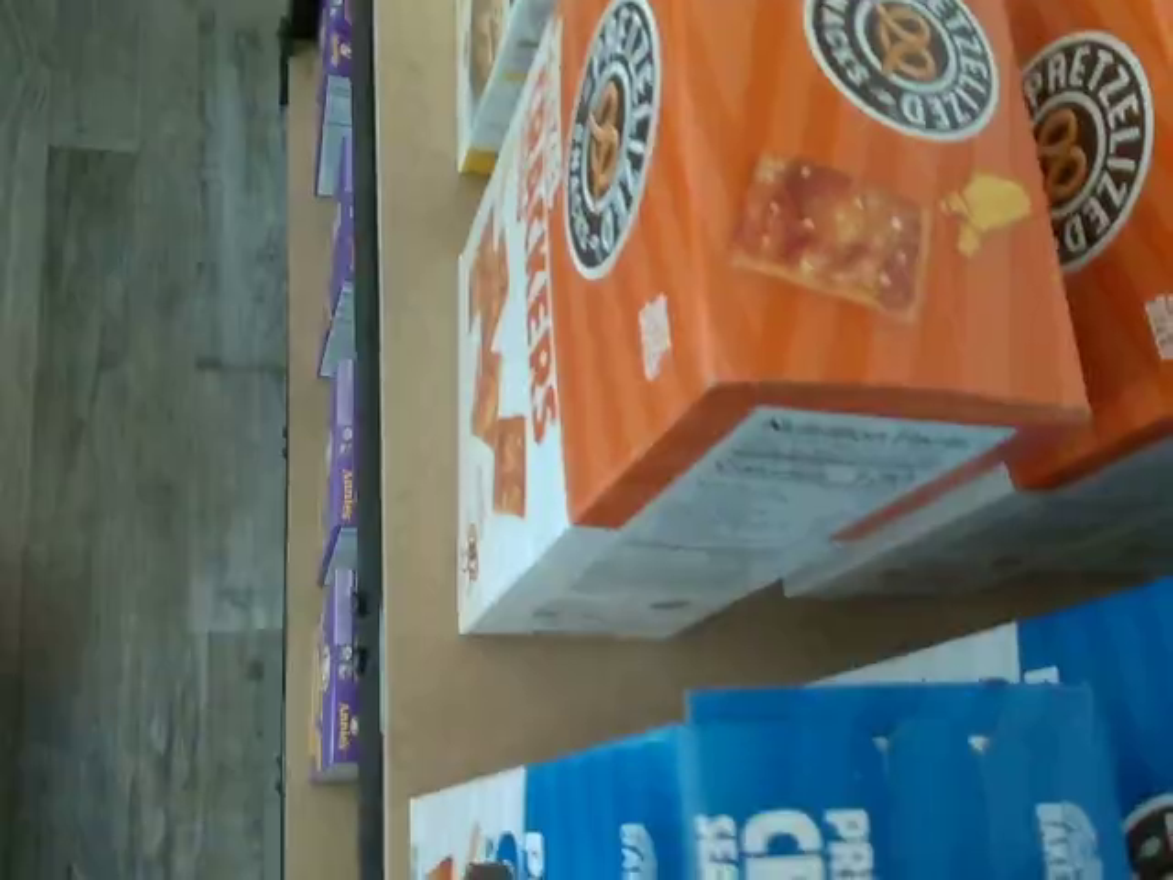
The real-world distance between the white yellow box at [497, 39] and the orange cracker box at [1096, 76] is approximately eighteen centimetres.
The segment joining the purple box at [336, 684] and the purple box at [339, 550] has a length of fourteen centimetres.
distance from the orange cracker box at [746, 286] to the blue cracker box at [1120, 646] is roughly twelve centimetres
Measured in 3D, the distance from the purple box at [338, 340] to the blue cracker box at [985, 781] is eighty-nine centimetres.
